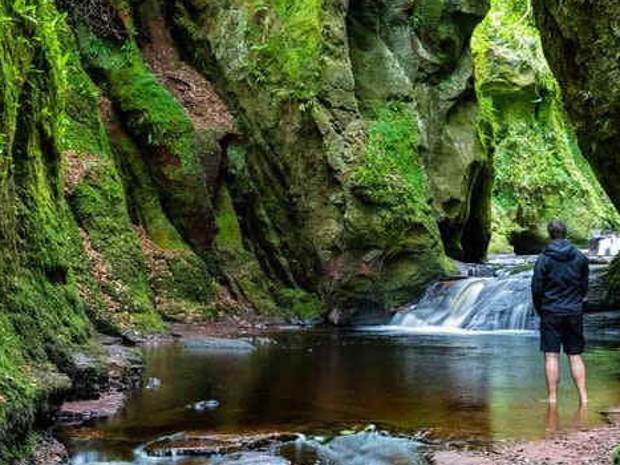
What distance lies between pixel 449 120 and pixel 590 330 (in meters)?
10.5

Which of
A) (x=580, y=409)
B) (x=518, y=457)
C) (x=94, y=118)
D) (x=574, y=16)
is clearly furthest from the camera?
(x=94, y=118)

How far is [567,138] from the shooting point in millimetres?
42874

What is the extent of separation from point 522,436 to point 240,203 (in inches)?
551

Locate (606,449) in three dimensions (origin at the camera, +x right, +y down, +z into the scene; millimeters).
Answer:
(2471, 1814, 6358)

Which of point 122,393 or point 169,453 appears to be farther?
point 122,393

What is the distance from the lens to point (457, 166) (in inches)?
998

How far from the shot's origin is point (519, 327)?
18.3 meters

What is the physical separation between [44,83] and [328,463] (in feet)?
17.4

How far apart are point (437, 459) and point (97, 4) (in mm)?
16468

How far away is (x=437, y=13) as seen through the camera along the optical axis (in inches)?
972

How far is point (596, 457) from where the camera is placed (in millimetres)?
6171

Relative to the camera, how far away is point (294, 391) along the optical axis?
1004cm

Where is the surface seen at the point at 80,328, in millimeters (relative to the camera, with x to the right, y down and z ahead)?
(-2694, 1129, 8870)

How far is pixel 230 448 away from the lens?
680cm

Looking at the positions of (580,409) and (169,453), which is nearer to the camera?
(169,453)

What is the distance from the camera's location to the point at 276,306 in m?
19.9

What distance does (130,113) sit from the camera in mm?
19143

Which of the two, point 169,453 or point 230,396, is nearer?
point 169,453

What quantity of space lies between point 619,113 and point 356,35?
10.1 meters

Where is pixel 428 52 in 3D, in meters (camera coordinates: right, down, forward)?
(3.81, -5.80, 24.89)

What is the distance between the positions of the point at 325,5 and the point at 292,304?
774 cm

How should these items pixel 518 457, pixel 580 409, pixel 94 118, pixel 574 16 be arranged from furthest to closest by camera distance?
pixel 94 118
pixel 574 16
pixel 580 409
pixel 518 457
